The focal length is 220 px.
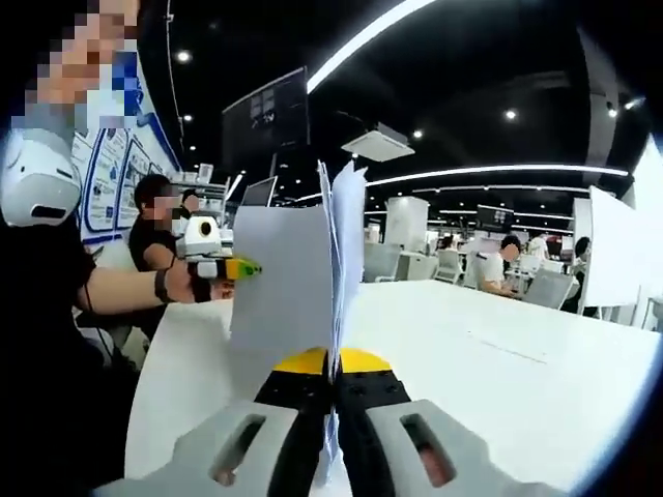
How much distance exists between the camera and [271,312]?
0.276 meters

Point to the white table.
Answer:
[497,362]

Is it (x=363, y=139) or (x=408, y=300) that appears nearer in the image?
(x=408, y=300)

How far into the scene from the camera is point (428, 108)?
2.328 metres

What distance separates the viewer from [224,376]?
215 mm

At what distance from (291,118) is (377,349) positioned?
81.3cm

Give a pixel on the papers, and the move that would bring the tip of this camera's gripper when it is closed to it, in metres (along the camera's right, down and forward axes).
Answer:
[294,274], offset (-0.057, -0.027, 0.138)

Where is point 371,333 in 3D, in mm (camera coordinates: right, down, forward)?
(78, 163, 407)

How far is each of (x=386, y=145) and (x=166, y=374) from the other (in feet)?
11.871

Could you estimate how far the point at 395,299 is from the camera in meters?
0.683

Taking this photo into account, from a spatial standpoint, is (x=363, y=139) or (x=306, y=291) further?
(x=363, y=139)

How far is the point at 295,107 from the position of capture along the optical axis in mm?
696

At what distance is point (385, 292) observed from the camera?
0.766 m

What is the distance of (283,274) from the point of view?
270mm

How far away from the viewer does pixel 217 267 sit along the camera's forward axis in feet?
0.913

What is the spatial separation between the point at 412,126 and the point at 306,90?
2972 millimetres

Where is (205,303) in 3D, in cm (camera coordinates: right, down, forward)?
(-29.6, 12.2, 44.2)

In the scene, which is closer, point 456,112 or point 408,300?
point 408,300

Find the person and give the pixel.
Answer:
(47, 237)

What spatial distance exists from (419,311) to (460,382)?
13.63 inches
